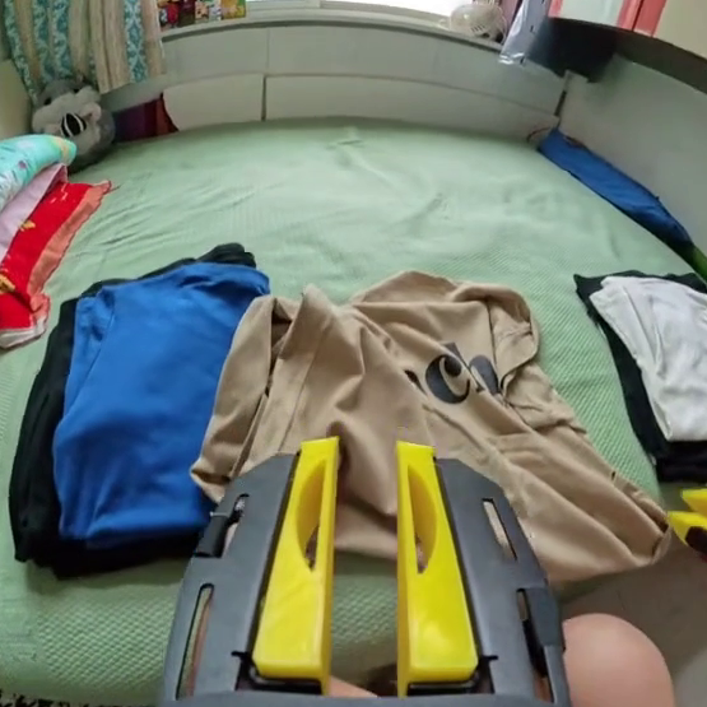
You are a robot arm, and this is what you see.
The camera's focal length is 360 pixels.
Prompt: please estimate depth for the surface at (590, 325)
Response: ~20.6 inches.

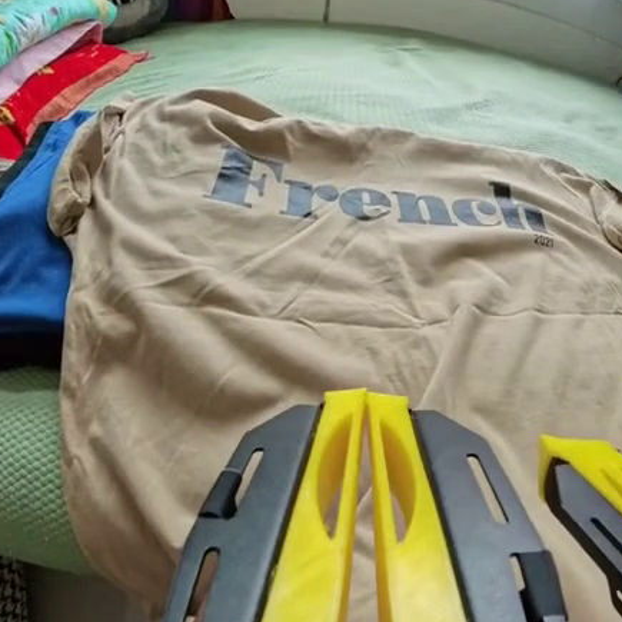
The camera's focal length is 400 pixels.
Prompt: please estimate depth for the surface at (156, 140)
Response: ~15.6 inches.

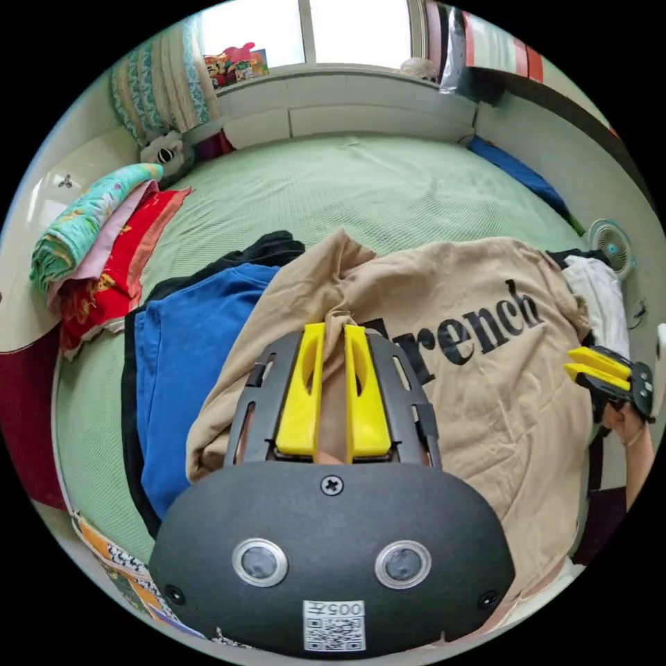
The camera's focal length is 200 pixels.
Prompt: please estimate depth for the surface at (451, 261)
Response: ~10.0 inches.

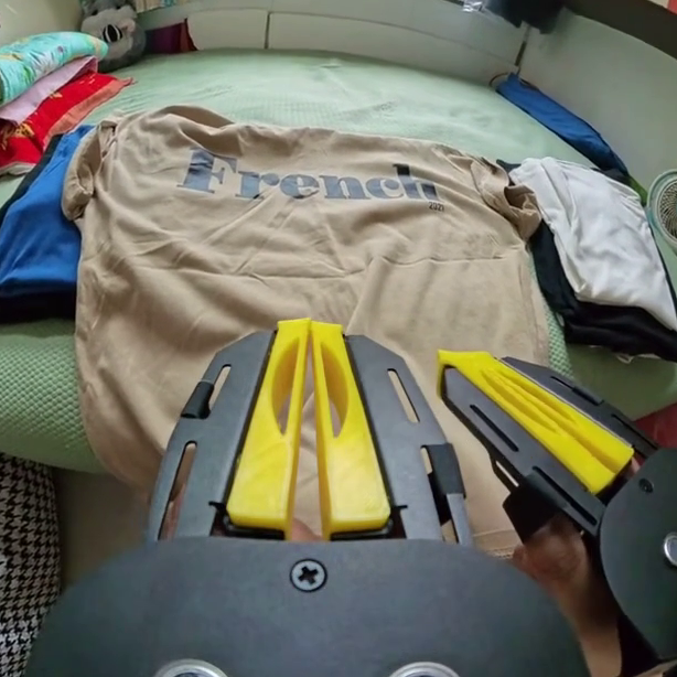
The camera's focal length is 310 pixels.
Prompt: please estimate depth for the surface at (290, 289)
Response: ~11.9 inches.

